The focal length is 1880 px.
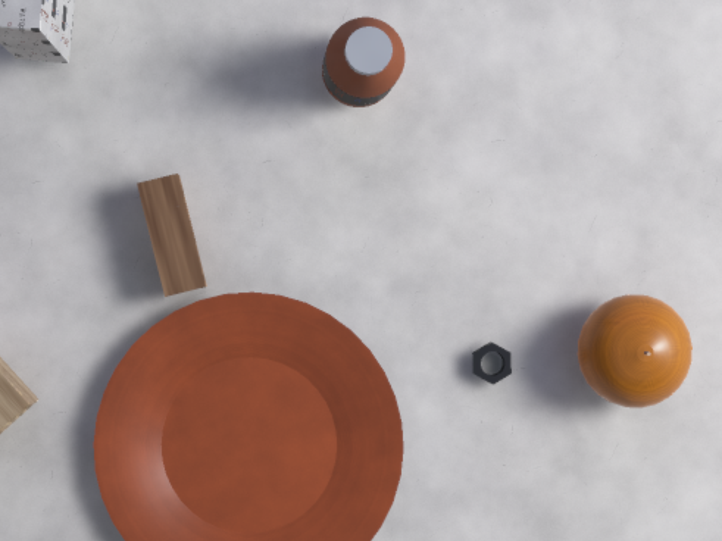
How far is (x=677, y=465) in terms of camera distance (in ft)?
4.375

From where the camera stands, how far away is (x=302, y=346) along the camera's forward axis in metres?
1.309

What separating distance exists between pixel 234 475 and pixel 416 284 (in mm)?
185

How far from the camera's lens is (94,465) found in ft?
4.244

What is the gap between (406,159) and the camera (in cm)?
132.4

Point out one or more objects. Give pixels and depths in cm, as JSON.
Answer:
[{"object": "block", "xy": [171, 234], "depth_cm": 127.9}, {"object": "bottle", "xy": [362, 62], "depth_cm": 120.2}]

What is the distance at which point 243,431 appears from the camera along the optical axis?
4.306ft

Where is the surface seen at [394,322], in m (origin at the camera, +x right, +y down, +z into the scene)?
(0.024, 0.037, 1.323)

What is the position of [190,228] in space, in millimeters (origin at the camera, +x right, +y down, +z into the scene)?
(-116, -29, 1280)

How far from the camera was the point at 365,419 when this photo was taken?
4.297ft

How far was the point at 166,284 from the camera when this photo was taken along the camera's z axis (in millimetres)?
1279

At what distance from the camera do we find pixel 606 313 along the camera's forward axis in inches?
50.27

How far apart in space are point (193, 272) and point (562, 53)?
0.999 ft

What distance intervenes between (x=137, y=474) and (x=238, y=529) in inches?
3.19
